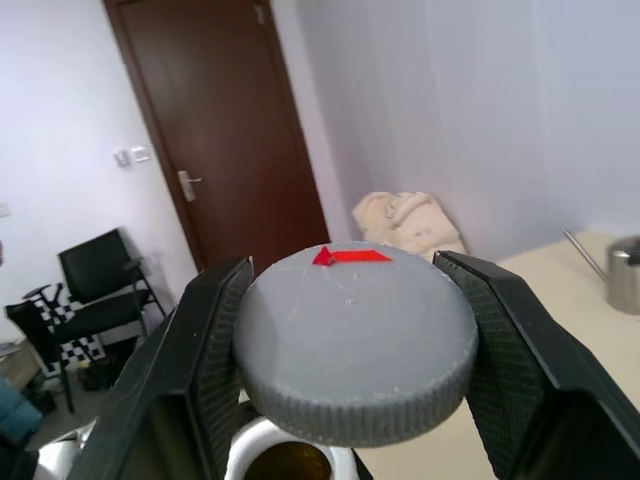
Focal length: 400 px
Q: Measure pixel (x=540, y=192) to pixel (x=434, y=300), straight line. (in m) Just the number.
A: 0.920
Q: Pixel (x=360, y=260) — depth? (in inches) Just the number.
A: 3.7
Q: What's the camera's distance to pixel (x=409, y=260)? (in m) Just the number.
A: 0.094
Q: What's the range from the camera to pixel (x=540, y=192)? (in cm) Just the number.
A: 86.5
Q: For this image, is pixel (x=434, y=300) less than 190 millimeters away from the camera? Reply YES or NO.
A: YES
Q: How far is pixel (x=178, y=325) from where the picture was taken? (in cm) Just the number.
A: 6.8
